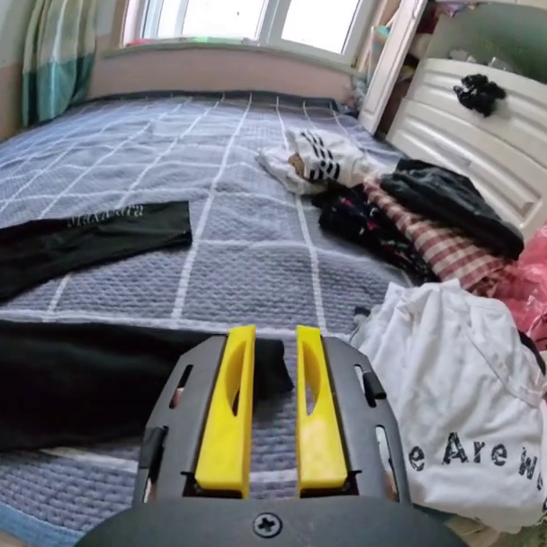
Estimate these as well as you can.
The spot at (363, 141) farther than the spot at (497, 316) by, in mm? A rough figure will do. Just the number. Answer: 1004
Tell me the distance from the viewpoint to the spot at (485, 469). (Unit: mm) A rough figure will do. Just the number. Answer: 124
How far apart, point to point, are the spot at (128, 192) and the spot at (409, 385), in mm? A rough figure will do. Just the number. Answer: 634
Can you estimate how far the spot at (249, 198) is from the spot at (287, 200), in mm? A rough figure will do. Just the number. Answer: 90
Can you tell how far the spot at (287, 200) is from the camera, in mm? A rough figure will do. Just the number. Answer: 588
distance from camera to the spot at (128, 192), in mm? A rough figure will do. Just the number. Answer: 526
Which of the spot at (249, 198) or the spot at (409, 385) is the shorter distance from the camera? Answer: spot at (409, 385)
